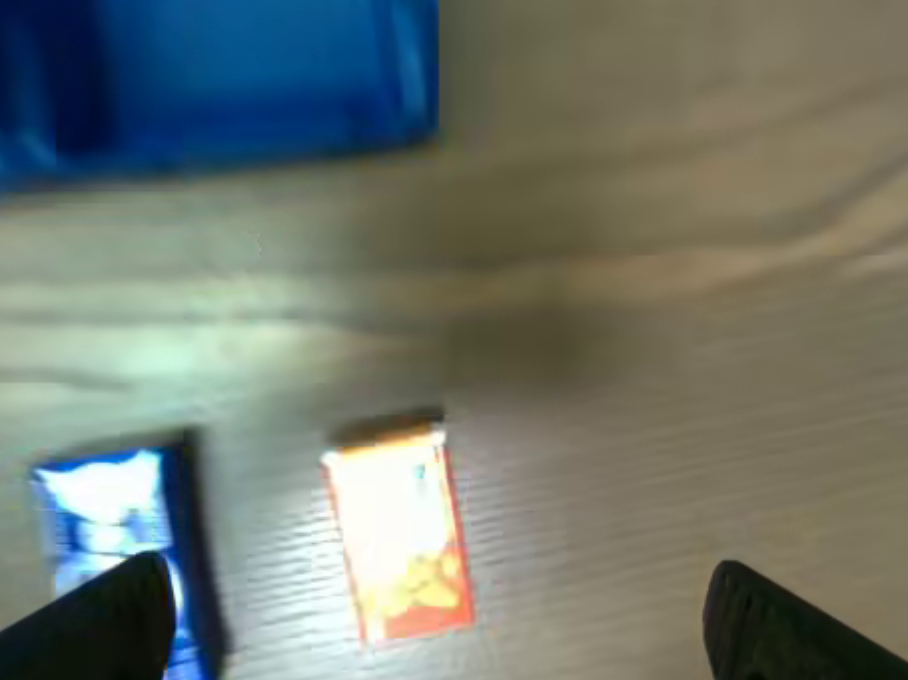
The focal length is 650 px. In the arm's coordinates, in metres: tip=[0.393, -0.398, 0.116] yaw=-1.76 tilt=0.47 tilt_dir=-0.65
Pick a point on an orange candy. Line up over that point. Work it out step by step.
Orange candy: pixel (396, 537)
Going straight down, the gripper lands at: (372, 459)
Offset right in the image ~ 0.008 m
Offset up in the image ~ -0.025 m
Image right, in the arm's axes = (cos(yaw), sin(yaw)) = (cos(-1.76), sin(-1.76)) = (-0.188, -0.982)
Image up, in the arm's axes = (-sin(yaw), cos(yaw)) = (0.982, -0.188)
Move = offset right * image right + offset up * image up = 0.008 * (-0.188, -0.982) + (-0.025) * (0.982, -0.188) = (-0.026, -0.003) m
Target = tip + move = (0.393, -0.398) + (-0.026, -0.003) = (0.367, -0.401) m
Distance to move = sqrt((-0.026)**2 + (-0.003)**2) = 0.026 m
Lined up to begin with (within 0.02 m)? 0.026 >= 0.02, so no
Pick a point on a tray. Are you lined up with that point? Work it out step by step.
Tray: pixel (120, 80)
Going straight down, the gripper lands at: (372, 459)
Offset right in the image ~ -0.076 m
Offset up in the image ~ 0.115 m
Image right, in the arm's axes = (cos(yaw), sin(yaw)) = (cos(-1.76), sin(-1.76)) = (-0.188, -0.982)
Image up, in the arm's axes = (-sin(yaw), cos(yaw)) = (0.982, -0.188)
Move = offset right * image right + offset up * image up = -0.076 * (-0.188, -0.982) + 0.115 * (0.982, -0.188) = (0.127, 0.053) m
Target = tip + move = (0.393, -0.398) + (0.127, 0.053) = (0.520, -0.345) m
Distance to move = sqrt(0.127**2 + 0.053**2) = 0.138 m
Lined up (within 0.02 m)? 0.138 >= 0.02, so no
